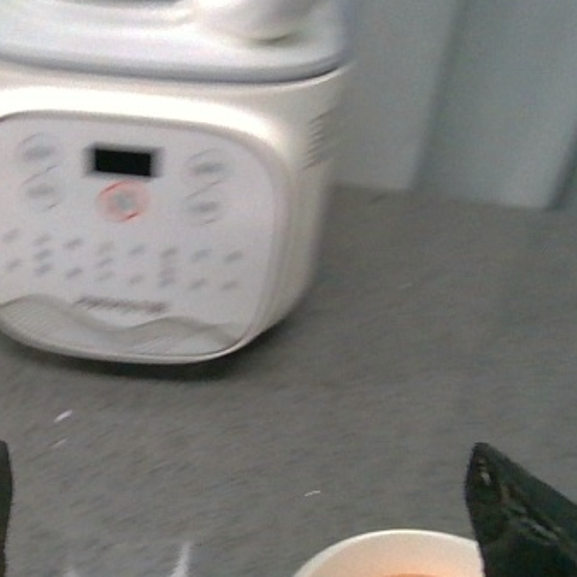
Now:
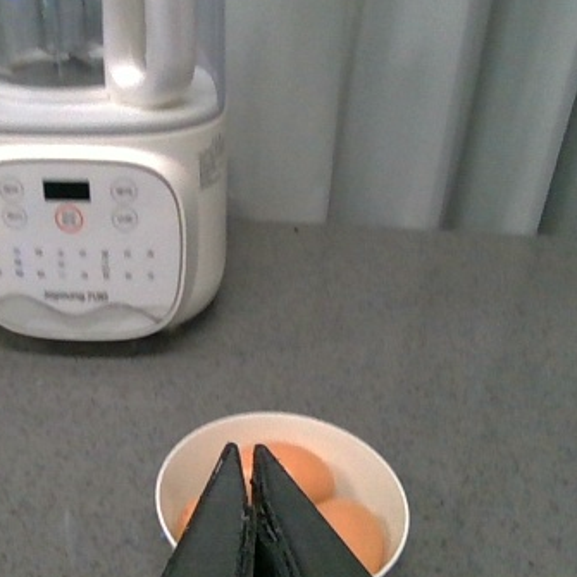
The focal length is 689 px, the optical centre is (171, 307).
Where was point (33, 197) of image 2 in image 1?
[71, 167]
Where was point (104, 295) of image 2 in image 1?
[160, 307]
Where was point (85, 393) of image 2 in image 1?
[126, 437]
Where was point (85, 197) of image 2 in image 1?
[147, 173]
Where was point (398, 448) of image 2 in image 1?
hidden
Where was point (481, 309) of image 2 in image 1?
out of view
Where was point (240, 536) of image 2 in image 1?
on the gripper
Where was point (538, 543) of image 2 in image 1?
out of view
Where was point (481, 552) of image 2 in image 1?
out of view
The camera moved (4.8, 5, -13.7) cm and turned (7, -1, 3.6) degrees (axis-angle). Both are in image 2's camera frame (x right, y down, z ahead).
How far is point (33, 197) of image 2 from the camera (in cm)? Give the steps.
Same point in image 1: (71, 167)
Lens distortion: small
Without the rotation = (71, 167) rotated by (-7, 1, -3.6) degrees = (79, 259)
Disparity in y = 259 − 197 = 62 px
Pixels from centre = 259 − 307 = -48 px
Depth = (focal length × move down − pixels from centre × move ahead) ÷ disparity = (689 × 5 − (-48) × (-13.7)) ÷ 62 = (3445 − 657.6) ÷ 62 = 2787.4 ÷ 62 = 45.0 cm
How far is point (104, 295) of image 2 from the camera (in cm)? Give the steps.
Same point in image 1: (160, 307)
Lens distortion: small
Without the rotation = (160, 307) rotated by (-7, 1, -3.6) degrees = (175, 392)
Disparity in y = 392 − 295 = 97 px
Pixels from centre = 392 − 307 = 85 px
Depth = (focal length × move down − pixels from centre × move ahead) ÷ disparity = (689 × 5 − 85 × (-13.7)) ÷ 97 = (3445 − (-1164.5)) ÷ 97 = 4609.5 ÷ 97 = 47.5 cm
